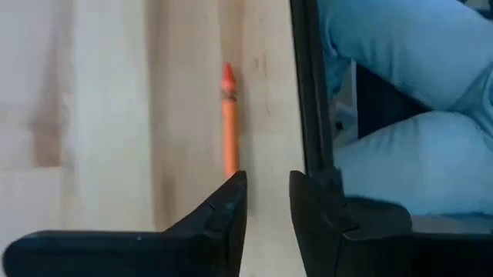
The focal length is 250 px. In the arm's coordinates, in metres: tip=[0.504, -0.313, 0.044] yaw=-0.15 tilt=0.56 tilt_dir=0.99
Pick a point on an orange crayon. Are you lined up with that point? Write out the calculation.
Orange crayon: pixel (229, 124)
Spot straight below the gripper: (246, 183)
Offset right in the image ≈ -0.012 m
Offset up in the image ≈ 0.035 m
Image right, in the arm's axes = (cos(yaw), sin(yaw)) = (cos(-0.15), sin(-0.15)) = (0.989, -0.149)
Image up, in the arm's axes = (-sin(yaw), cos(yaw)) = (0.149, 0.989)
Move = offset right · image right + offset up · image up = -0.012 · (0.989, -0.149) + 0.035 · (0.149, 0.989) = (-0.007, 0.036) m
New position = tip + move = (0.504, -0.313) + (-0.007, 0.036) = (0.497, -0.277) m
Distance to move = √((-0.007)² + 0.036²) = 0.037 m
Lined up (within 0.02 m)? 0.037 ≥ 0.02, so no
